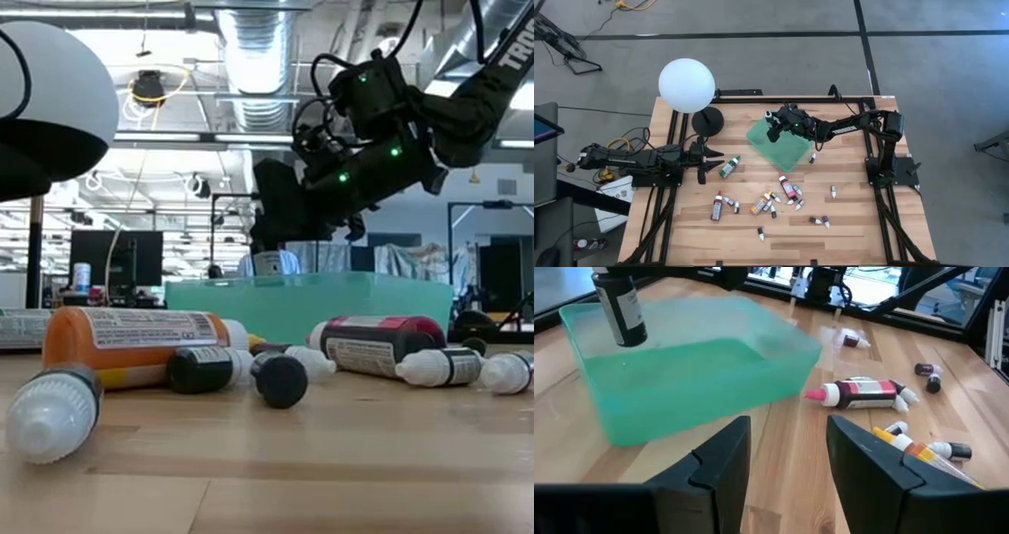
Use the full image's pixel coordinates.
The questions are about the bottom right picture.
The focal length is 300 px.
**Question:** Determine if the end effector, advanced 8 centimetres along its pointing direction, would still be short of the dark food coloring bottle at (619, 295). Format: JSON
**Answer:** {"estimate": true}

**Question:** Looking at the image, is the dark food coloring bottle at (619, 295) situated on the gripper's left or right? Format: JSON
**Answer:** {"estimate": "left"}

